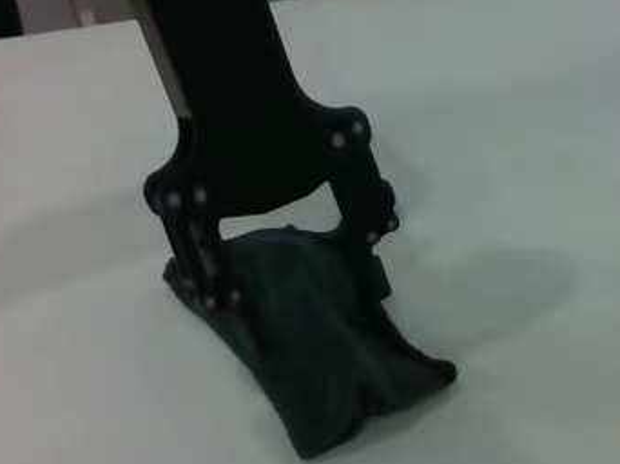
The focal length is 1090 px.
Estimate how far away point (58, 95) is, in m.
0.641
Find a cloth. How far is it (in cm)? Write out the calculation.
Location: (316, 336)
Opposite edges: (251, 367), (380, 271)
Size in the image = sqrt((380 - 251)^2 + (367 - 271)^2) = 161 px
Physical size: about 7.0 cm
Distance from the camera = focal length * physical size / size in the image = 1090 * 7.0 / 161 = 47.4 cm
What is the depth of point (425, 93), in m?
0.636
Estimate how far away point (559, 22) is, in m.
0.695
